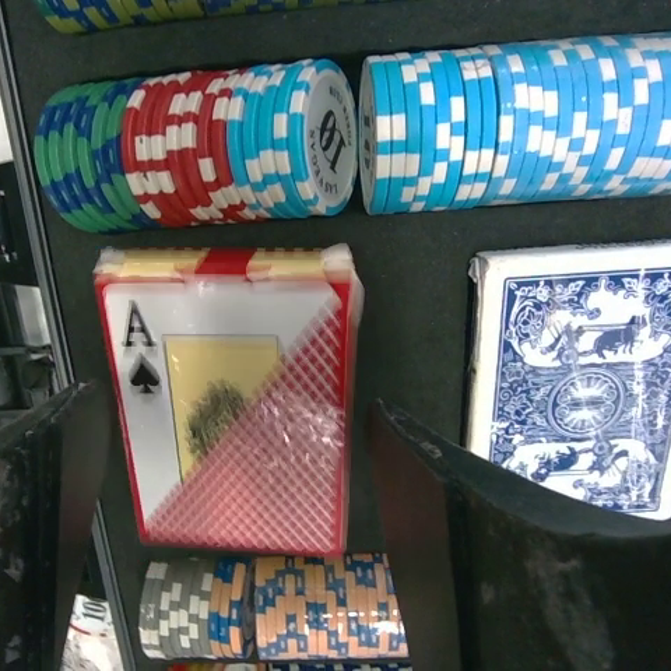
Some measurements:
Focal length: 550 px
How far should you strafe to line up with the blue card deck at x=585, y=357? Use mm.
right: 100
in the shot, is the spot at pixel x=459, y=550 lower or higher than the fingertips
lower
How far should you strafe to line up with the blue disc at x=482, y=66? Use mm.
right: 59
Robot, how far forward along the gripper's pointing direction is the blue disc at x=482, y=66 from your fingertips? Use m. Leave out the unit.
0.048
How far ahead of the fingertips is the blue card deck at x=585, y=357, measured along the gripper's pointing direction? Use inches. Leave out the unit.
0.6
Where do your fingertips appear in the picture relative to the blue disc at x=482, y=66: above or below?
below
